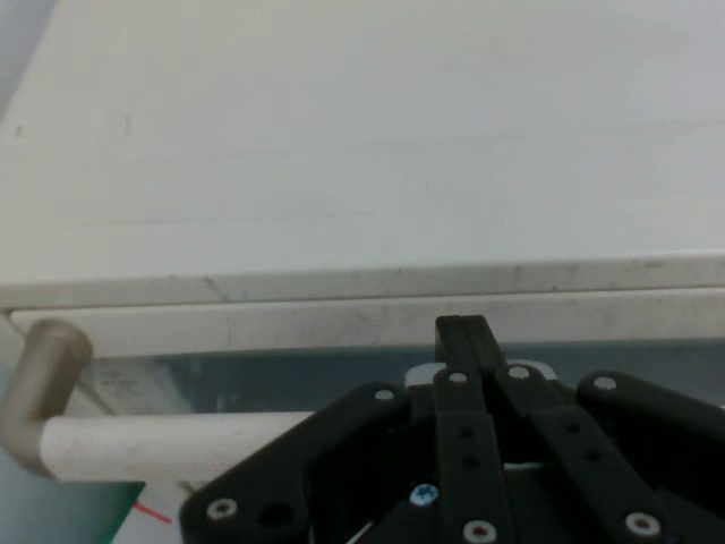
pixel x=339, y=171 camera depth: 9.1 in.
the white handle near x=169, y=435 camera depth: 8.0 in.
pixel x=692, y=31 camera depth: 9.8 in.
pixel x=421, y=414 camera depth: 5.5 in.
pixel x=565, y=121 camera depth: 9.0 in.
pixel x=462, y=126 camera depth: 9.3 in.
